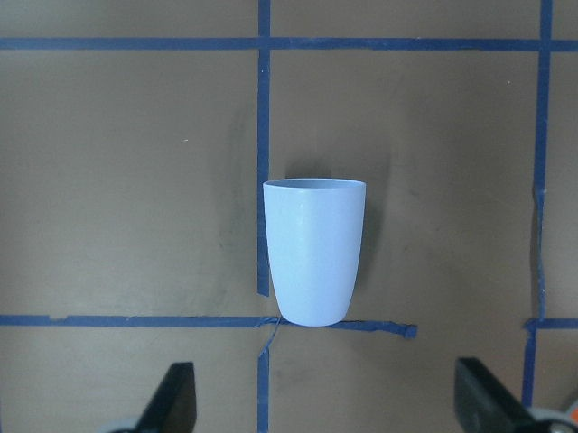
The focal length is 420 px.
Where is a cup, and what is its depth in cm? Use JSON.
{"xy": [313, 216], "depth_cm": 28.8}
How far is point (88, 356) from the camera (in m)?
0.372
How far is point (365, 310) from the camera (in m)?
0.367
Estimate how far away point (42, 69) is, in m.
0.350
